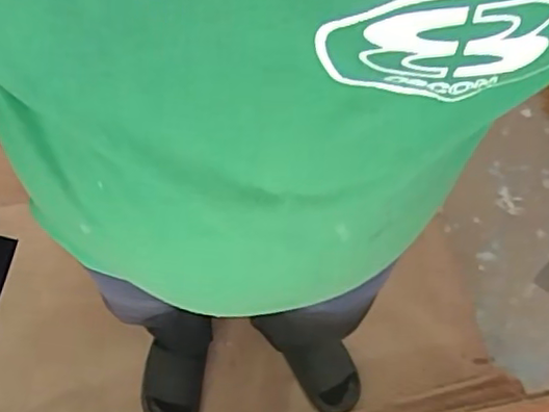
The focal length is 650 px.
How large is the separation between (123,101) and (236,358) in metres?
1.099

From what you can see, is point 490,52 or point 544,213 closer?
point 490,52

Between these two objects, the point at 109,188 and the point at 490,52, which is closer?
the point at 490,52

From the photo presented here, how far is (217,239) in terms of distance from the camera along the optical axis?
34.5cm

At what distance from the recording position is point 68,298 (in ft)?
4.236

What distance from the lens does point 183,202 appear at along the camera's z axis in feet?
1.056

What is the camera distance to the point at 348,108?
0.298 meters

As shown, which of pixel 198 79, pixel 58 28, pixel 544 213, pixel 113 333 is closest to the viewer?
pixel 58 28

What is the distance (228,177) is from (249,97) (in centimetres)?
4.6

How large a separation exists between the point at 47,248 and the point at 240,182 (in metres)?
1.104

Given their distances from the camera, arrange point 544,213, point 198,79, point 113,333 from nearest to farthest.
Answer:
point 198,79 → point 113,333 → point 544,213

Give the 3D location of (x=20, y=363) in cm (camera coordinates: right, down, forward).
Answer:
(-50.9, 31.5, 123.7)

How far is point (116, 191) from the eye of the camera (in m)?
0.337

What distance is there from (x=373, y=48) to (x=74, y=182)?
0.181 meters

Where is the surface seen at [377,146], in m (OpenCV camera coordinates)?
(0.048, -0.028, 0.323)

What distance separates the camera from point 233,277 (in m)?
0.373

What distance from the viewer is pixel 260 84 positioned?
0.278m

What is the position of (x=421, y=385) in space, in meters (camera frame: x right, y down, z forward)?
(0.290, 0.361, 1.343)

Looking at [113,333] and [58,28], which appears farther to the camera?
[113,333]

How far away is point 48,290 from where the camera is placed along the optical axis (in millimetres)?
1293

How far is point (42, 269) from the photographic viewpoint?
1.299m

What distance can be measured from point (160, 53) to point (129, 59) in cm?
1.3
